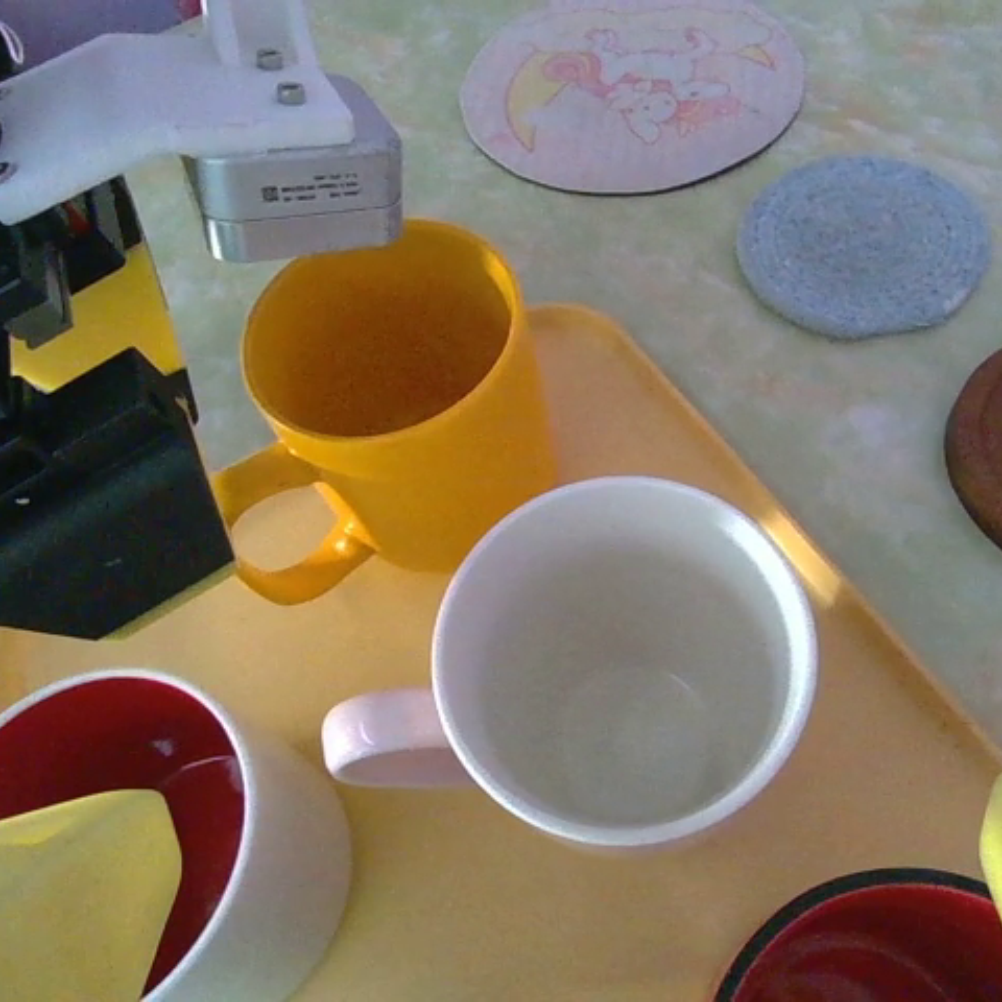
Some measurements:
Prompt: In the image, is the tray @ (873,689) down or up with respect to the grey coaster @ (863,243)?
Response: down

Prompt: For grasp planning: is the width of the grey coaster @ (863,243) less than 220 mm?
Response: yes

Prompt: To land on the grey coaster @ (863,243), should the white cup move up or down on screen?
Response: up

